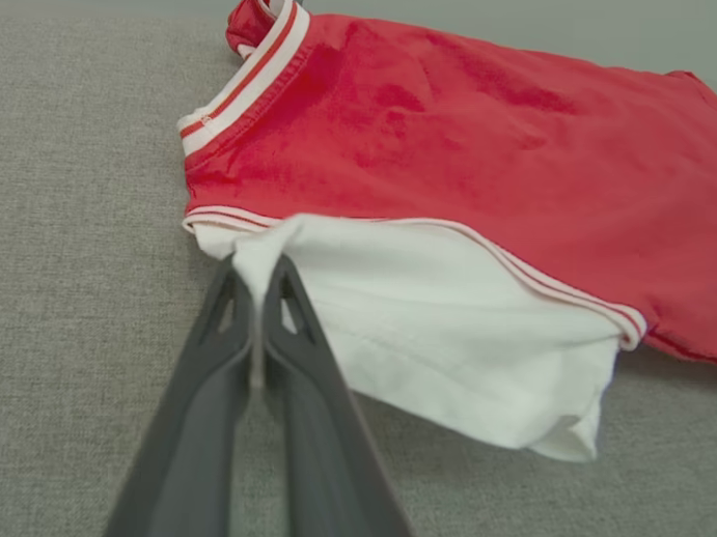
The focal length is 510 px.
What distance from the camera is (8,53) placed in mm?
247

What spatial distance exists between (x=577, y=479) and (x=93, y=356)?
170mm

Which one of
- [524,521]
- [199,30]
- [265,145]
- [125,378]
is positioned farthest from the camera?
[199,30]

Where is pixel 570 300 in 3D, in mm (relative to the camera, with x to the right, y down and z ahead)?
(67, 10, 185)

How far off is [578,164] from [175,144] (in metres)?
0.22

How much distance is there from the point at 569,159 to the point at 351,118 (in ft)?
0.43

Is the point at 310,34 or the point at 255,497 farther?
the point at 310,34

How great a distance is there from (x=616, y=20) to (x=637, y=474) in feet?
2.59

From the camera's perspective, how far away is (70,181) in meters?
0.20

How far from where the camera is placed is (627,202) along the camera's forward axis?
300 mm

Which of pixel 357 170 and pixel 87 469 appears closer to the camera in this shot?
pixel 87 469

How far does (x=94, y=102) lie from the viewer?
0.779ft

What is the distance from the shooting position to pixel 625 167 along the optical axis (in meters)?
0.33

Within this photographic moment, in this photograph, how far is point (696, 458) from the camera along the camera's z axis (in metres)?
0.22

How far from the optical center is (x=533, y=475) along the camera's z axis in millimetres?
190

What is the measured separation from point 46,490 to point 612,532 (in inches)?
7.11

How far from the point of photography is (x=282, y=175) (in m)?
0.23

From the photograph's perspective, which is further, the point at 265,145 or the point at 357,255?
the point at 265,145

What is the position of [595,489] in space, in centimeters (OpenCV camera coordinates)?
(7.8, 7.5, 19.6)

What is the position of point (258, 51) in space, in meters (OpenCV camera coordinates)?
(-0.045, -0.102, 0.227)

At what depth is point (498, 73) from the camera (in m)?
0.34

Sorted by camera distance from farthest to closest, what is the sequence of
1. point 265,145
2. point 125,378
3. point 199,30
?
1. point 199,30
2. point 265,145
3. point 125,378

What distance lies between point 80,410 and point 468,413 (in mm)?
114
